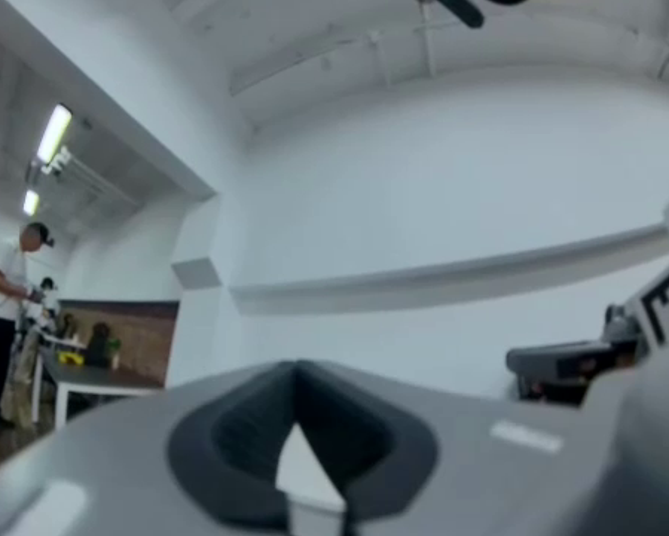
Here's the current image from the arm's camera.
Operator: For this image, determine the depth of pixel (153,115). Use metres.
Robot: 0.85 meters
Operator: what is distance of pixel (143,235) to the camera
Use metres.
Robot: 1.99 meters
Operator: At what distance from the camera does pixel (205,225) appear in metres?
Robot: 1.29 meters
